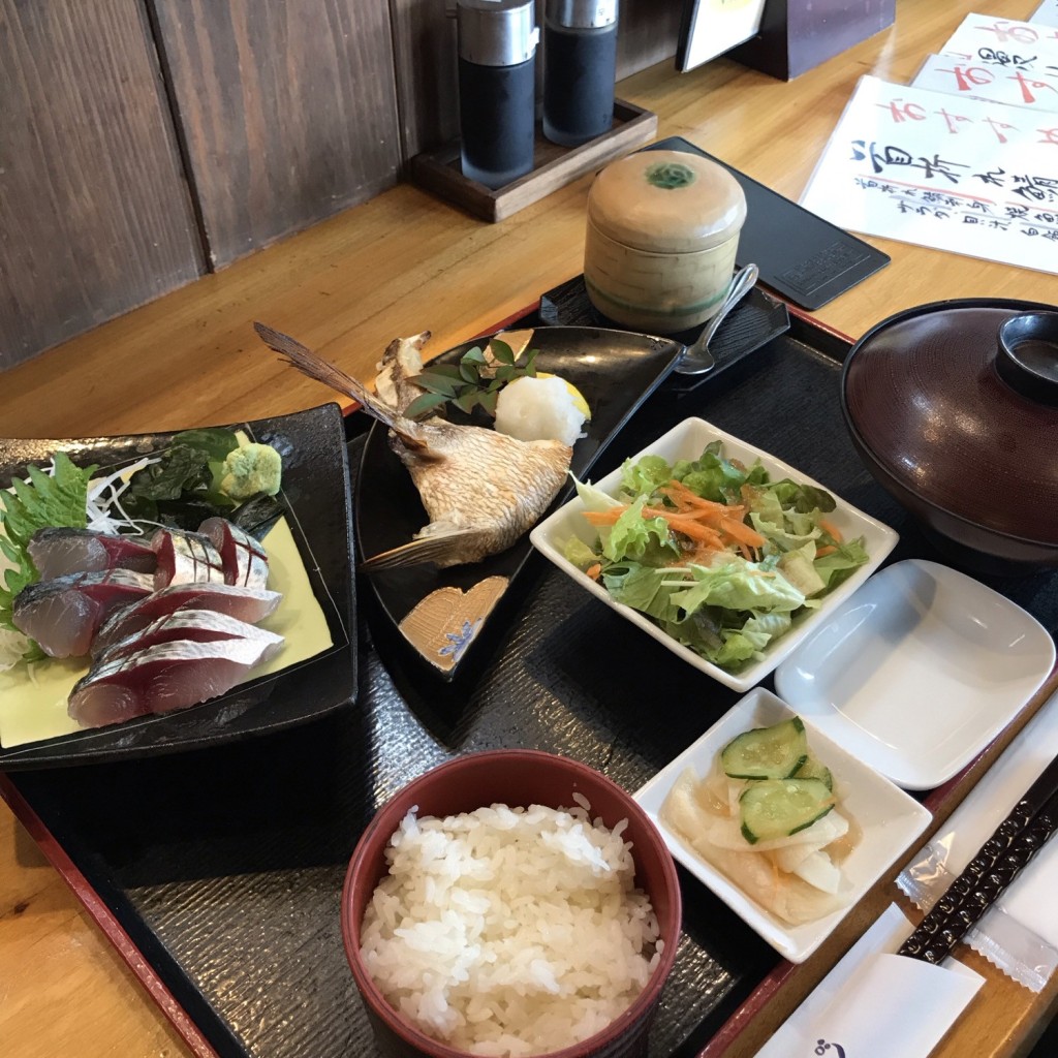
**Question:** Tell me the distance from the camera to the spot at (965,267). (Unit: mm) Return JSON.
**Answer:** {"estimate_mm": 760}

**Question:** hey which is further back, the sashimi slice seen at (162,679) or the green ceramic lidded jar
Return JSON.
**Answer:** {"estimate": "green ceramic lidded jar"}

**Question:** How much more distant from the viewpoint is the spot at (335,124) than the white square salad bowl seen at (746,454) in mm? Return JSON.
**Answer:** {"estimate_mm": 161}

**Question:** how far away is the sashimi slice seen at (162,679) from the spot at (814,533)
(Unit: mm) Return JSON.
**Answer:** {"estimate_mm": 255}

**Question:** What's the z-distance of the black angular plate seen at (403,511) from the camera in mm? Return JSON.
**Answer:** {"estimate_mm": 598}

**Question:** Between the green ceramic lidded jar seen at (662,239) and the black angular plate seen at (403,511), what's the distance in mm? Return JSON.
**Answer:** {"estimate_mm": 172}

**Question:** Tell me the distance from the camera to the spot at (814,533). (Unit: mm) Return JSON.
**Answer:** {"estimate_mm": 568}

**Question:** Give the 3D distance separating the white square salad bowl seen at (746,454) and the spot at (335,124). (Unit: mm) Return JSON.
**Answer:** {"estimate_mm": 309}

